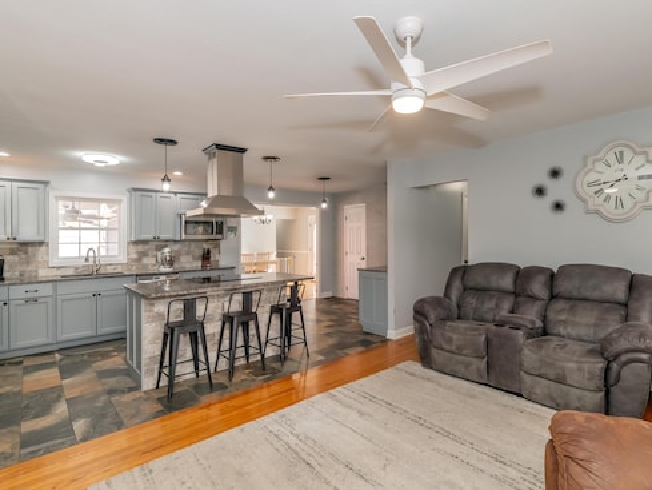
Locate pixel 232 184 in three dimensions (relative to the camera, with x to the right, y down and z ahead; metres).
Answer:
(-1.09, -0.71, 4.46)

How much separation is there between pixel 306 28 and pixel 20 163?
204 inches

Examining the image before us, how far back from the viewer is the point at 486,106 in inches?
121

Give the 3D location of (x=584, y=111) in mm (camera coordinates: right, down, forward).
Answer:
(2361, -1209, 3183)

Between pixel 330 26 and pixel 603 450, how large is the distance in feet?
7.22

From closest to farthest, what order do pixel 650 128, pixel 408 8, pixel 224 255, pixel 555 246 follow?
pixel 408 8 → pixel 650 128 → pixel 555 246 → pixel 224 255

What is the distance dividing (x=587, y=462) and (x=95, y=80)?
137 inches

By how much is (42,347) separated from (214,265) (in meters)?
2.71

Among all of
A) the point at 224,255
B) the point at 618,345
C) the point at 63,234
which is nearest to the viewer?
the point at 618,345

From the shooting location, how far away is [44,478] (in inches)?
90.2

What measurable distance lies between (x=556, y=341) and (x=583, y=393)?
47 centimetres

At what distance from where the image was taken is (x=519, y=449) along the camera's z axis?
2.32m

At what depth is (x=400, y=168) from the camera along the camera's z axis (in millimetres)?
5158

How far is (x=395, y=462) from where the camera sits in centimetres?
224

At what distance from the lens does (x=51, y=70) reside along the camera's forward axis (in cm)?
256

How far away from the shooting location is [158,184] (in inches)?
255

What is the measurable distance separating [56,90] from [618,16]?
364 cm

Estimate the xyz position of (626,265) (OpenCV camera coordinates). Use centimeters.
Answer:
(290, 20, 329)

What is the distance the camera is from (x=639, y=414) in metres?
2.45

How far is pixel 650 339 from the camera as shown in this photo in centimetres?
242

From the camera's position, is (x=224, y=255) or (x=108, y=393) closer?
(x=108, y=393)

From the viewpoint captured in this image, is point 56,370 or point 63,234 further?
point 63,234

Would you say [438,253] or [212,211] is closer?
[212,211]
